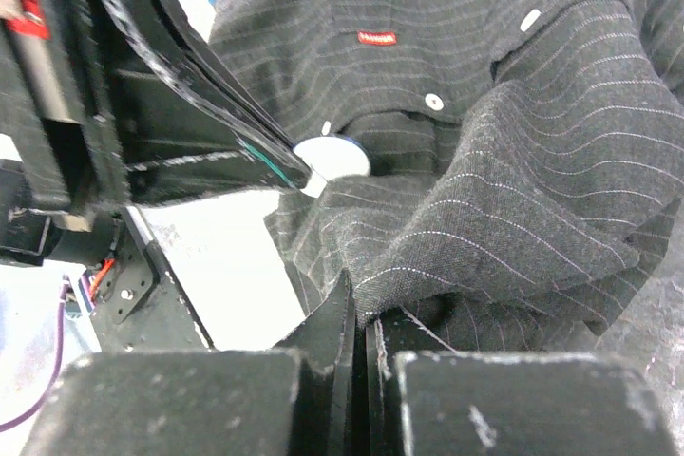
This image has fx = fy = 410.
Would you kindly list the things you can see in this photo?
I can see a dark pinstriped garment with buttons and a small label, a pale item, black robot grippers, a purple cable and a white surface.
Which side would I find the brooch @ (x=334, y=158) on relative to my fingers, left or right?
Easy: left.
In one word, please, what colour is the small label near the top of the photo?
Red
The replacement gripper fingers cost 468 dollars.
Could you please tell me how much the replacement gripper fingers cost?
The replacement gripper fingers cost 468 dollars.
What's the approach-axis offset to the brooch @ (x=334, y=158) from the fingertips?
Around 7.1 centimetres to go.
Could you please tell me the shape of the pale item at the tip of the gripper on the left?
Rounded, like an oval
